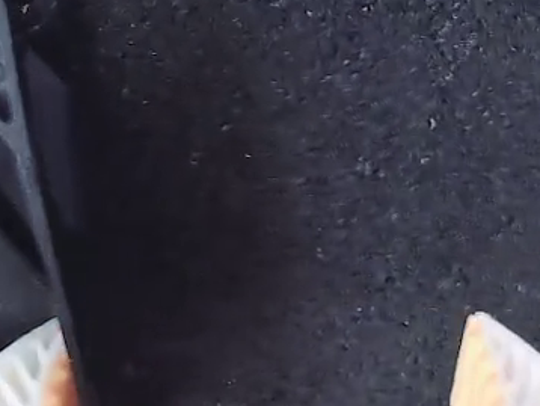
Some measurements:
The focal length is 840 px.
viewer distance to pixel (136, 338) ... 12.5 cm
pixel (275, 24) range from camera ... 10.9 cm
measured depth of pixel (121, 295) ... 12.2 cm
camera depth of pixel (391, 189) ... 11.8 cm
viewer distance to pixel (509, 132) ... 11.6 cm
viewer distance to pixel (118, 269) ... 12.0 cm
